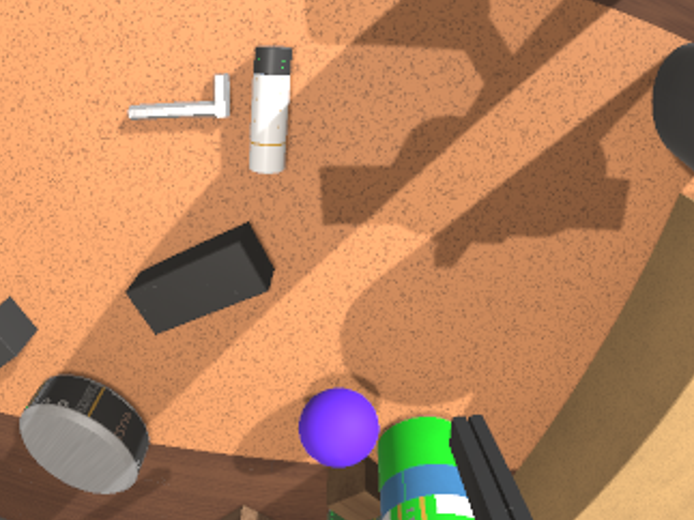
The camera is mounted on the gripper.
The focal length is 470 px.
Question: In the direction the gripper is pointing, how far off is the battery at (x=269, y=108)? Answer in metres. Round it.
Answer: 0.07m

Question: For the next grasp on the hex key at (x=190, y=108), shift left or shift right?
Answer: Left

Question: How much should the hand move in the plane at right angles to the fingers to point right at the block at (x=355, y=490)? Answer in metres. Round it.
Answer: Left by 0.02m / down by 0.12m

